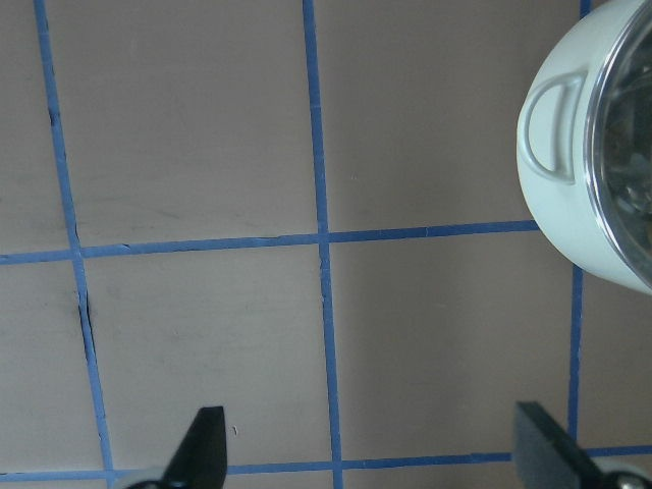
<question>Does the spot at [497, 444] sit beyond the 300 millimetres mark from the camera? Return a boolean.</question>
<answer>true</answer>
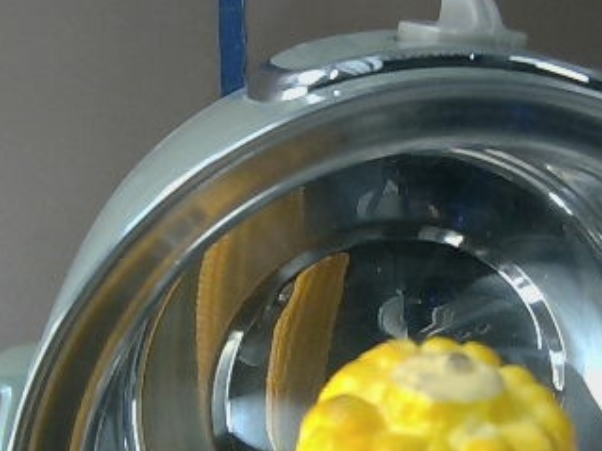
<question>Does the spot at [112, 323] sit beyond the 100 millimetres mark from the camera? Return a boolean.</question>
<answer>true</answer>
